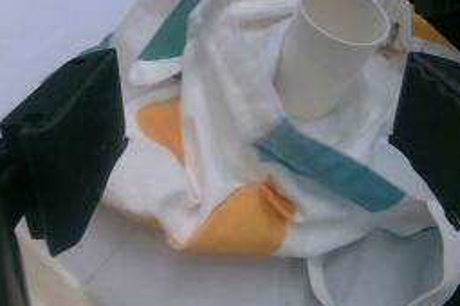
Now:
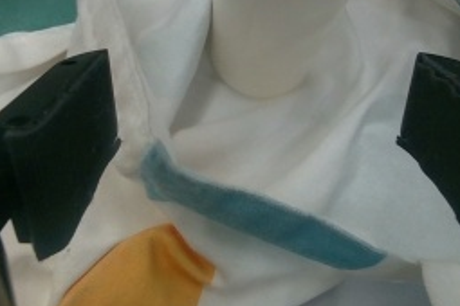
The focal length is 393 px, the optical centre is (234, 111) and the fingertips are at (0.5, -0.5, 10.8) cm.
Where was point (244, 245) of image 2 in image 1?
[315, 195]
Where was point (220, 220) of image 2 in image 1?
[310, 170]
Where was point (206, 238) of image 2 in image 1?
[294, 187]
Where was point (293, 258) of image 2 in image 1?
[344, 205]
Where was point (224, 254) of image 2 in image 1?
[304, 198]
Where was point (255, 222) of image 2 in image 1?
[331, 169]
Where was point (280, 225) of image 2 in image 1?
[346, 172]
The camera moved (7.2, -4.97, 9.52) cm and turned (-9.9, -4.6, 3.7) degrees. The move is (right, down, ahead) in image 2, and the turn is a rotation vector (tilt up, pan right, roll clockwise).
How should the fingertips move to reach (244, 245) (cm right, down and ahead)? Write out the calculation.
Same point in image 1: (315, 195)
Lens distortion: small
Corrected for the turn = (315, 195) rotated by (9.9, 4.6, -3.7) degrees = (350, 120)
Disparity in y = 120 − 245 = -125 px
Pixels from centre = 120 − 111 = 9 px
Depth = (focal length × move down − pixels from centre × move ahead) ÷ disparity = (393 × (-4.97) − 9 × 9.52) ÷ (-125) = (-1953.21 − 85.68) ÷ (-125) = -2038.89 ÷ (-125) = 16.3 cm
Right of the camera = (x − centre x) × depth ÷ focal length = (244 − 234) × 16.3 ÷ 393 = 0.4 cm
Down from the camera = (y − centre y) × depth ÷ focal length = (245 − 111) × 16.3 ÷ 393 = 5.6 cm
Offset = (right, down, depth) − fingertips = (0.4, 5.6, 16.3) − (0.5, -0.5, 10.8) = (-0.1, 6.1, 5.5) cm
Between the fingers? no
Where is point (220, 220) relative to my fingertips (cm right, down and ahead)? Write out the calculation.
Same point in image 1: (310, 170)
Lens distortion: small
Corrected for the turn = (310, 170) rotated by (9.9, 4.6, -3.7) degrees = (344, 96)
Disparity in x = 344 − 220 = 124 px
Pixels from centre = 344 − 234 = 110 px
Depth = (focal length × move right − pixels from centre × move ahead) ÷ disparity = (393 × 7.2 − 110 × 9.52) ÷ 124 = (2829.6 − 1047.2) ÷ 124 = 1782.4 ÷ 124 = 14.4 cm
Right of the camera = (x − centre x) × depth ÷ focal length = (220 − 234) × 14.4 ÷ 393 = -0.5 cm
Down from the camera = (y − centre y) × depth ÷ focal length = (220 − 111) × 14.4 ÷ 393 = 4.0 cm
Offset = (right, down, depth) − fingertips = (-0.5, 4.0, 14.4) − (0.5, -0.5, 10.8) = (-1.0, 4.5, 3.6) cm
Between the fingers? no
